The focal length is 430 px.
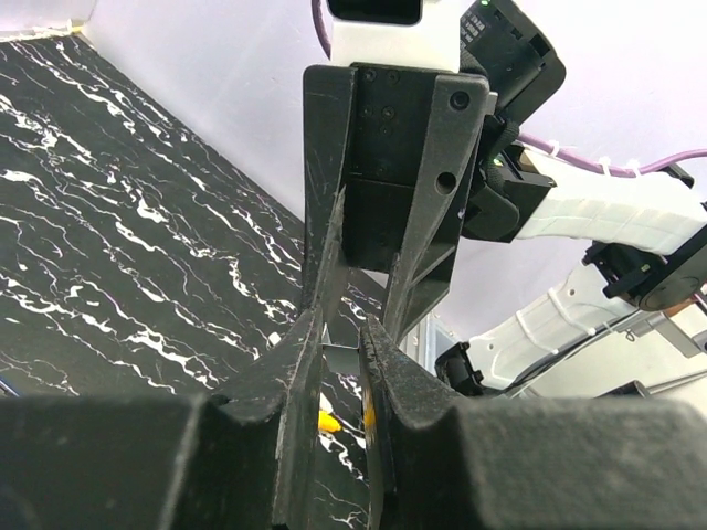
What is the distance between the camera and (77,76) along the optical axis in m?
0.626

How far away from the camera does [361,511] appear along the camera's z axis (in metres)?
0.485

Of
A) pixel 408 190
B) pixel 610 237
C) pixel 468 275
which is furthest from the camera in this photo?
pixel 468 275

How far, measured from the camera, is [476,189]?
285 mm

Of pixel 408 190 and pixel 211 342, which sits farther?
pixel 211 342

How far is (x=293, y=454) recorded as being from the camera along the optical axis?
70 millimetres

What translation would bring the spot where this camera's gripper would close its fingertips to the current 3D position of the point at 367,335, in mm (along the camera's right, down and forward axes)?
(8, -1, -32)

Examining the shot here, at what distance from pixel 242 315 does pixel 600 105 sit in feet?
1.977

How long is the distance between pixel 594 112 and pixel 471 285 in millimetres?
370

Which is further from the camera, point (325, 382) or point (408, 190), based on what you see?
point (325, 382)

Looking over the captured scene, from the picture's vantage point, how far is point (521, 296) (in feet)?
2.807

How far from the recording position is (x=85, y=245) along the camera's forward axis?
1.518ft

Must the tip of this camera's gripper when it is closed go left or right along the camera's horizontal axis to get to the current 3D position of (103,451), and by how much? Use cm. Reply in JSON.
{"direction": "left", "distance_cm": 1.6}

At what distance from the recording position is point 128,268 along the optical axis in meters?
0.482

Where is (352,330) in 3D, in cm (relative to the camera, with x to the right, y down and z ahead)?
(1.2, 10.0, 69.0)

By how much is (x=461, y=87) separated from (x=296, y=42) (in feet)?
1.963

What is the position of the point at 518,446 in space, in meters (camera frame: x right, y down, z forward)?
(0.013, 0.013, 0.031)

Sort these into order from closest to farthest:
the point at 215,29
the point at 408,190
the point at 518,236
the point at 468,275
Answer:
the point at 408,190 < the point at 518,236 < the point at 215,29 < the point at 468,275

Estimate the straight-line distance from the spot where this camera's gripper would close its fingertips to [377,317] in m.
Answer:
0.623

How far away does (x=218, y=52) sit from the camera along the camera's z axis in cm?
71.0

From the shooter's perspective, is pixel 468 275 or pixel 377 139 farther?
pixel 468 275

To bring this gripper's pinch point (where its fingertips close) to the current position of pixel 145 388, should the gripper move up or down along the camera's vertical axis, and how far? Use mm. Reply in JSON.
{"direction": "down", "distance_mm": 96}

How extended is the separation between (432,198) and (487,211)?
5.30 inches

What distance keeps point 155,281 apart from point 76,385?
15.2 centimetres

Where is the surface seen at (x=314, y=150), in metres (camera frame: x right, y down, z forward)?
(-0.013, -0.050, 0.187)

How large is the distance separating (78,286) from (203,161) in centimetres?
33.8

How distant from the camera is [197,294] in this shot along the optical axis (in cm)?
52.4
